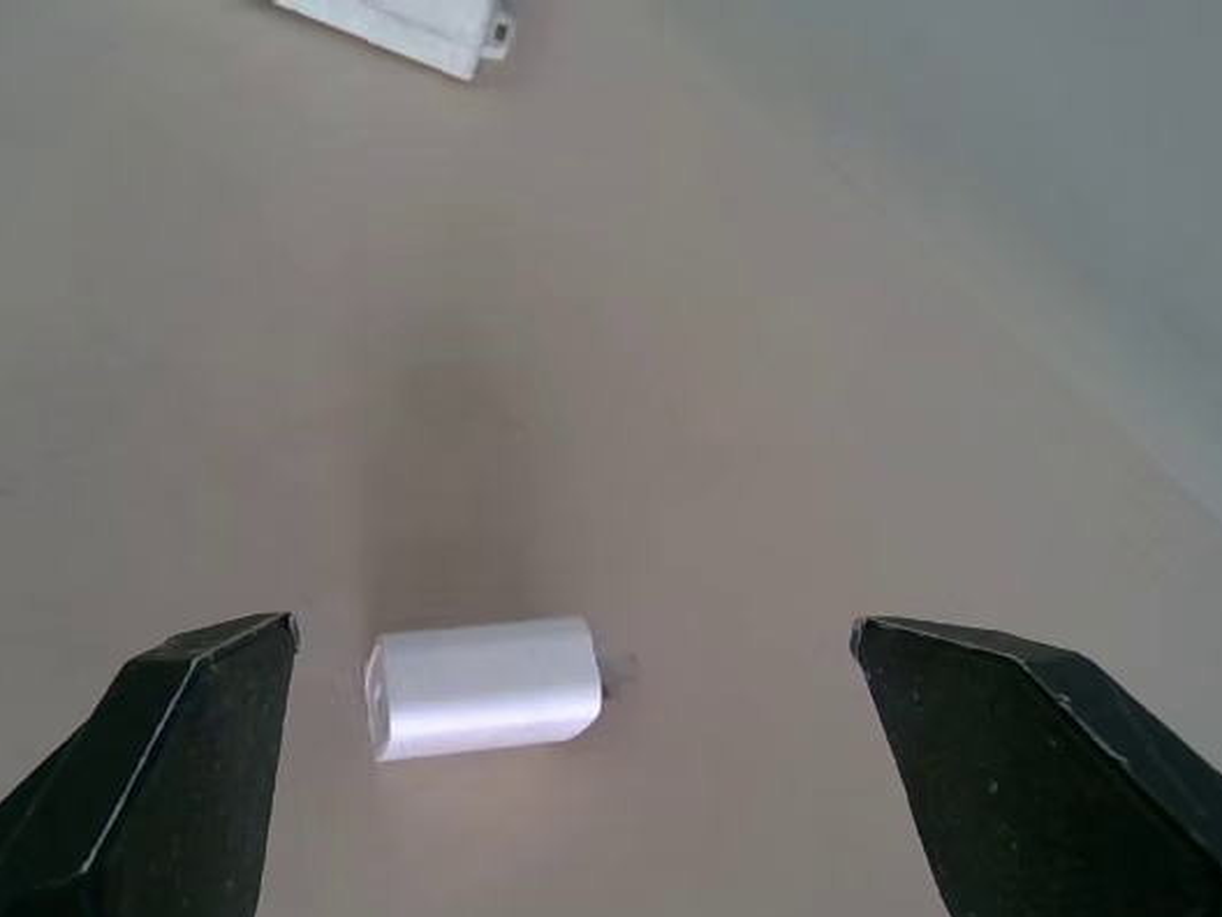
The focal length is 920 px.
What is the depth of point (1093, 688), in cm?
7.1
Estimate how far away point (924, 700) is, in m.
0.09
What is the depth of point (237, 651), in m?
0.08
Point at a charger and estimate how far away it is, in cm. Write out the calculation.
Location: (484, 684)
Endpoints: (478, 626), (491, 748)
Apparent size = √((491 - 478)² + (748 - 626)²) = 123 px
Actual size ≈ 2.7 cm
Depth = focal length × actual size / apparent size = 920 × 2.7 / 123 = 20.2 cm
